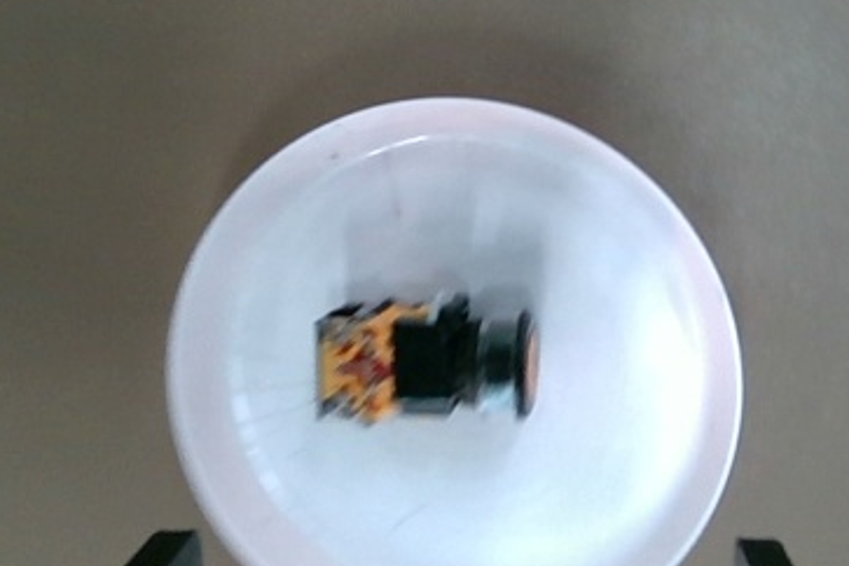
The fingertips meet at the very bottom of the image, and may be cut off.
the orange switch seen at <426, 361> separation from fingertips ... 12.0 centimeters
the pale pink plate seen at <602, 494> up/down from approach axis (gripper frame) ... 4.5 centimeters down
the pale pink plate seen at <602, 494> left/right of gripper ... right
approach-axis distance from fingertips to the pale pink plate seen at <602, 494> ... 13.7 centimeters
